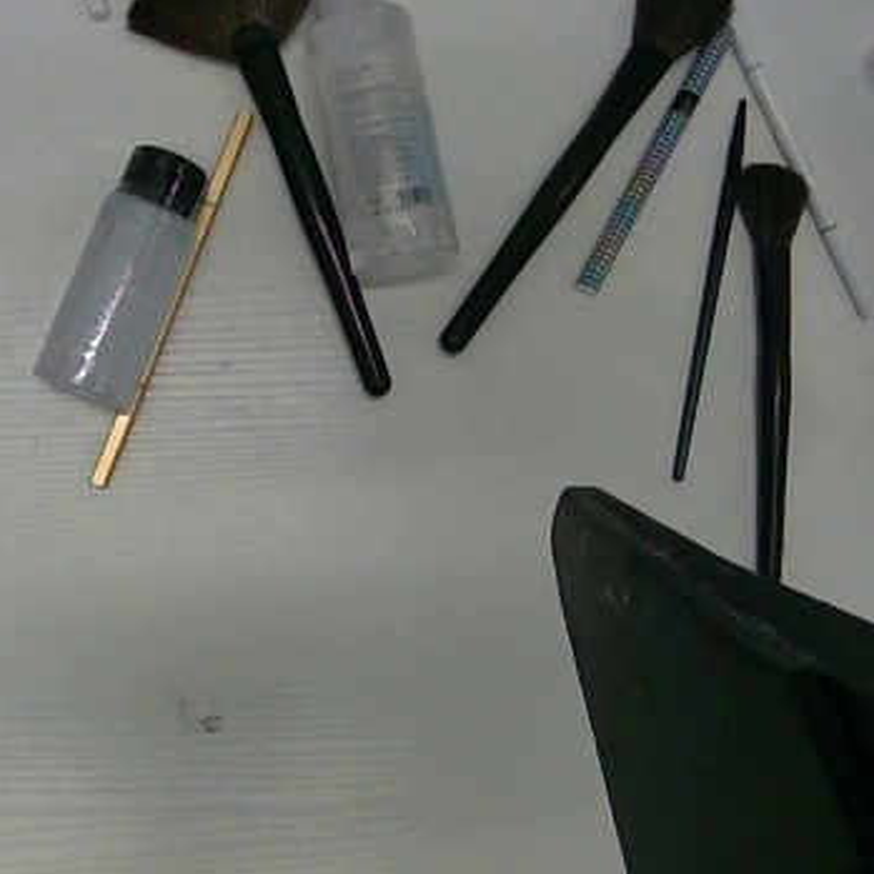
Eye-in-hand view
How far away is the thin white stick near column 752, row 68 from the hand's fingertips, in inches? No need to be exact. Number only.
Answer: 14
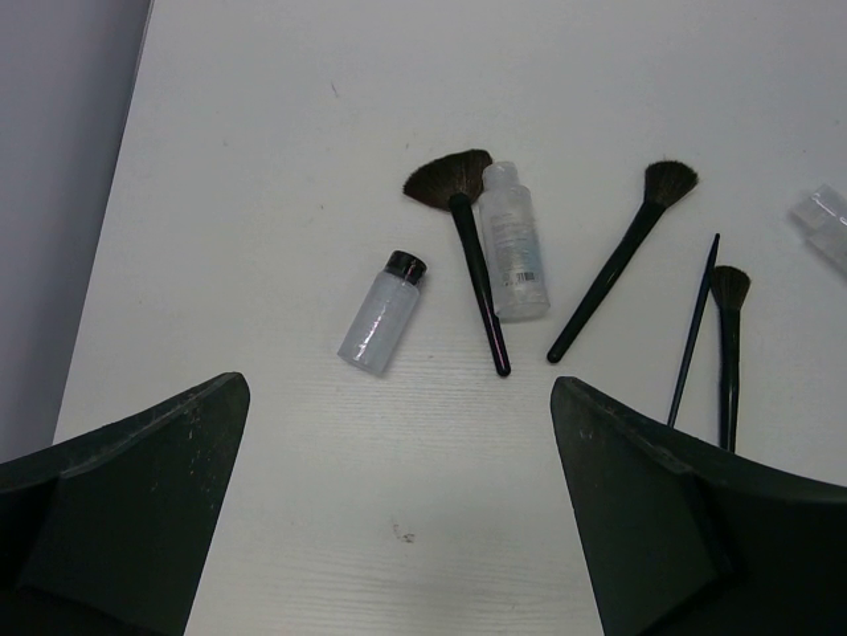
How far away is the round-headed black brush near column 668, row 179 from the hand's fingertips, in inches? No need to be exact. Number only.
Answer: 14
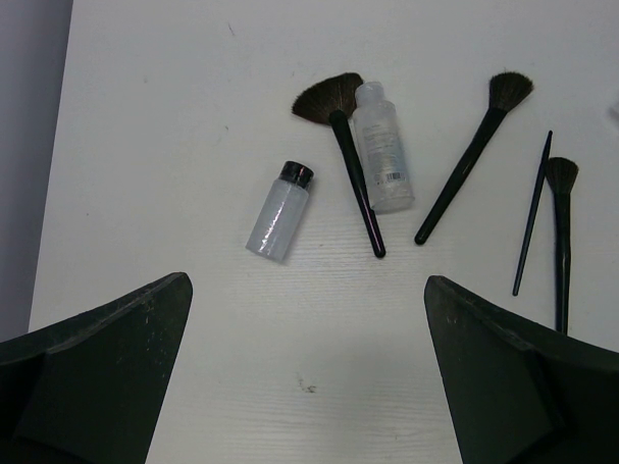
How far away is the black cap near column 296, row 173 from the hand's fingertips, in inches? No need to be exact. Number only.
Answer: 9
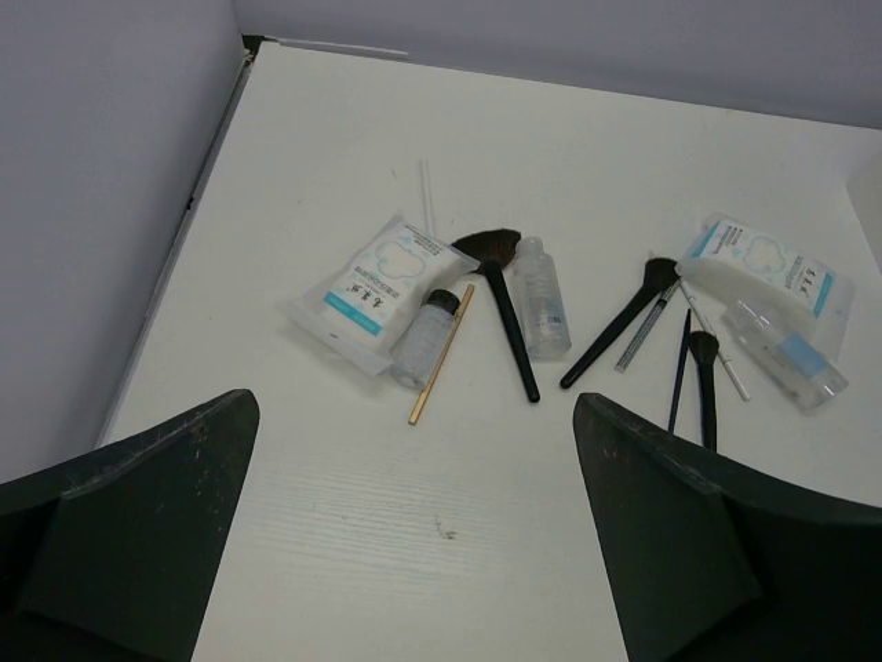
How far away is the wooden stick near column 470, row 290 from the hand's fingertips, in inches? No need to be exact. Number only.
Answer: 15
